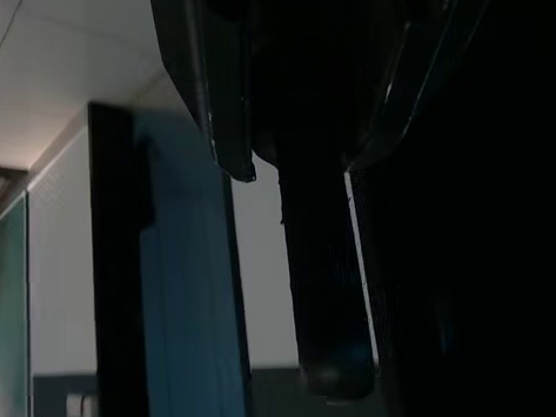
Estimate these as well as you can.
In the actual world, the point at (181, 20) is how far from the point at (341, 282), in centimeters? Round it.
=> 4 centimeters or so.
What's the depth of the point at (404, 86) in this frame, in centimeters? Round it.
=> 7 centimeters.
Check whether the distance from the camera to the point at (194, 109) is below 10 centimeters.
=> Yes
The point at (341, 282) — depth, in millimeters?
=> Somewhere near 72 millimeters.
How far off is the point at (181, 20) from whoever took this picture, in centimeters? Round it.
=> It's roughly 6 centimeters from the lens.
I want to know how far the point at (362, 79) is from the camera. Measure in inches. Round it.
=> 3 inches, roughly.
